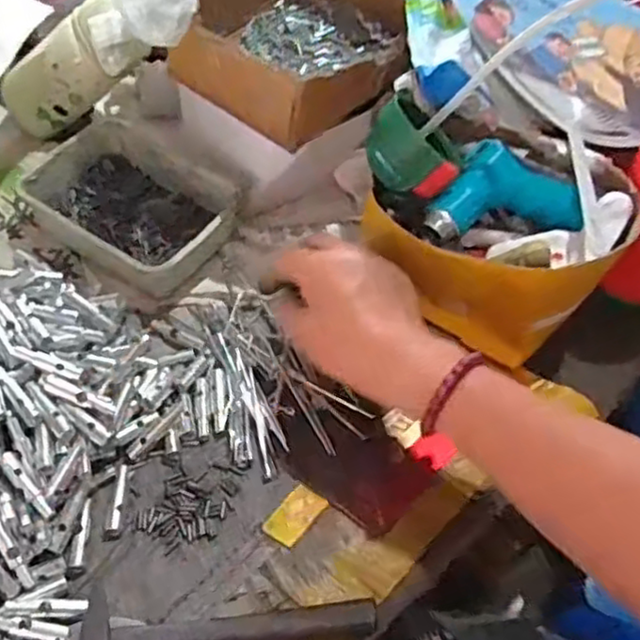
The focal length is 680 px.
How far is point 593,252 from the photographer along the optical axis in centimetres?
50.7

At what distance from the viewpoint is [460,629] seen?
3.153 ft

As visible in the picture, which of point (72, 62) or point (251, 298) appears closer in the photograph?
point (251, 298)

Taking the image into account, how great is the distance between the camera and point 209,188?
24.43 inches

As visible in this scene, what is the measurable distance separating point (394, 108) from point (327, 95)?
0.208 feet

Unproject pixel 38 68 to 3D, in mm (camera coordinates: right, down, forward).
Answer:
(-266, -231, 649)

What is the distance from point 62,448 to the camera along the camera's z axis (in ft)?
1.42

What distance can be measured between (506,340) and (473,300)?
43 mm

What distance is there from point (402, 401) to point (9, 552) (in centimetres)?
26.2

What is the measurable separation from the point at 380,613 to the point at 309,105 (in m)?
0.36

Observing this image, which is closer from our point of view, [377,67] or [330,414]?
[330,414]

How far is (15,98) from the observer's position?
0.67 m

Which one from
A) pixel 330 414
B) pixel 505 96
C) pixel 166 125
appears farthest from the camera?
pixel 166 125

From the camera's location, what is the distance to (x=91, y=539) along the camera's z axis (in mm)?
423

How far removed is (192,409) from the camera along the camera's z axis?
492 millimetres

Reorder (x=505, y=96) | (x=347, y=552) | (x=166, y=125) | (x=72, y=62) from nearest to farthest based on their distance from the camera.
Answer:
(x=347, y=552), (x=505, y=96), (x=72, y=62), (x=166, y=125)

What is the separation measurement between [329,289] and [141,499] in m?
0.19

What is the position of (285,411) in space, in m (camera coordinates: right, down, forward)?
(-0.026, 0.069, 0.498)

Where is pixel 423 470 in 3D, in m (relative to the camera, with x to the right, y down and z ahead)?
(0.069, 0.106, 0.473)

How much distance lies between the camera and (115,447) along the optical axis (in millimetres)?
462

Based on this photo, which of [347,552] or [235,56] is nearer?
[347,552]

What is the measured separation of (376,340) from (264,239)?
0.750ft

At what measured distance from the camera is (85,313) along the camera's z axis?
0.50 meters
